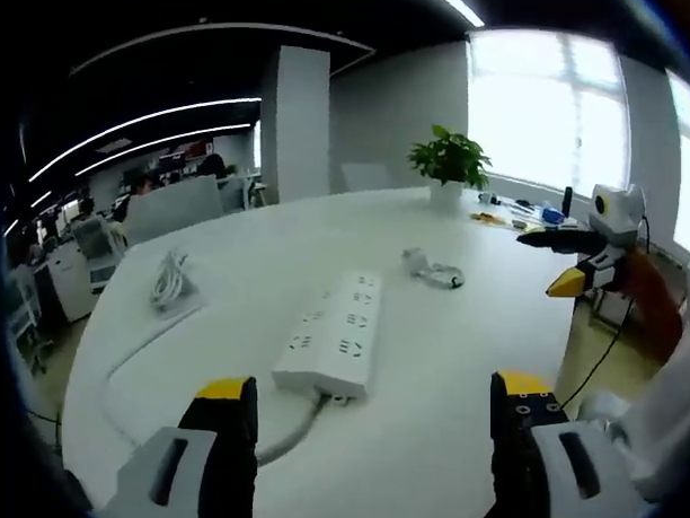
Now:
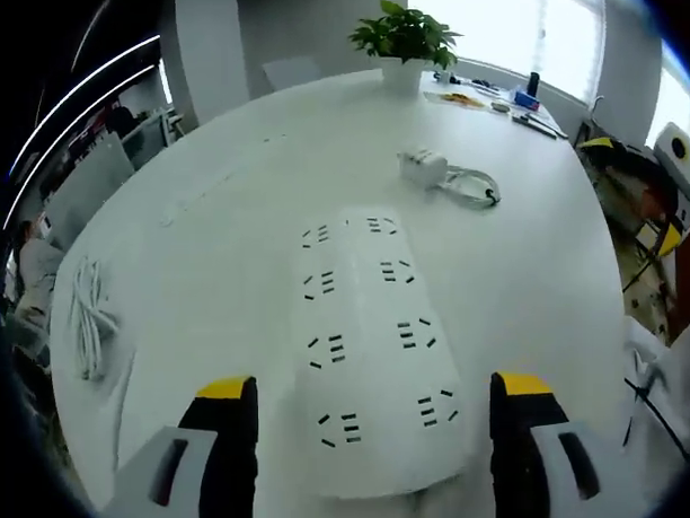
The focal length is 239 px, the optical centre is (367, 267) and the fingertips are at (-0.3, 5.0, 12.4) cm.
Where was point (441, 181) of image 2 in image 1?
[421, 270]
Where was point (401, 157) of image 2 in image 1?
[403, 253]
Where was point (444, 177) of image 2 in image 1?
[426, 269]
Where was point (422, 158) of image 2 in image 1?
[411, 252]
